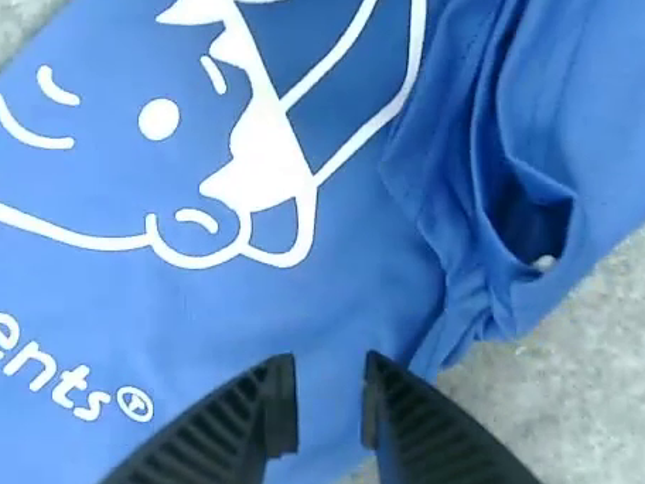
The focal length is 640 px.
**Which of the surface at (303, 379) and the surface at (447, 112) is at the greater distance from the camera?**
surface at (303, 379)

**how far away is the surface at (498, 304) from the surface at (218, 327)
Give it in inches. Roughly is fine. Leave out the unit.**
3

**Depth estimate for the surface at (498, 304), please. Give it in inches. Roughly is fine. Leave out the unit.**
7

